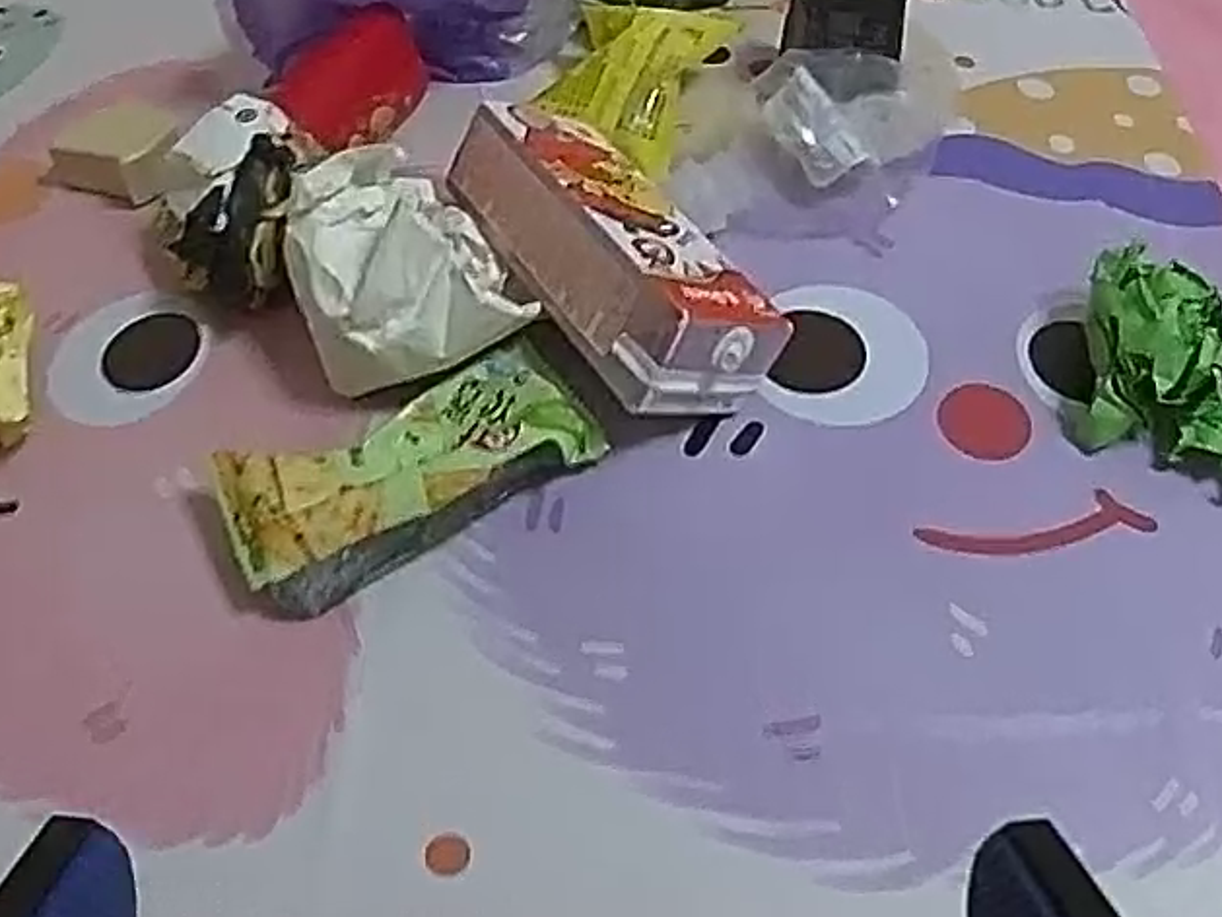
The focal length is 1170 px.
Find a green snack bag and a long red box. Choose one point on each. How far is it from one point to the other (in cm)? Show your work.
Green snack bag: pixel (389, 467), depth ≈ 41.9 cm
Long red box: pixel (616, 245), depth ≈ 42.9 cm
Difference in the image plane ≈ 11.7 cm
Depth difference = 42.9 - 41.9 = 1.0 cm
Distance = √(difference in the image plane² + depth difference²) = √(11.7² + 1.0²) = 11.7 cm
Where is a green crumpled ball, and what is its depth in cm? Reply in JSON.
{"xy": [1166, 368], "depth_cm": 41.4}
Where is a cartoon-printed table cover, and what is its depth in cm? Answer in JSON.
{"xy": [702, 745], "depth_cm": 37.9}
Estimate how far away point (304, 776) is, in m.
0.372
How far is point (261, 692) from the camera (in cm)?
39.0
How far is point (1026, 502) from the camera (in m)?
0.421
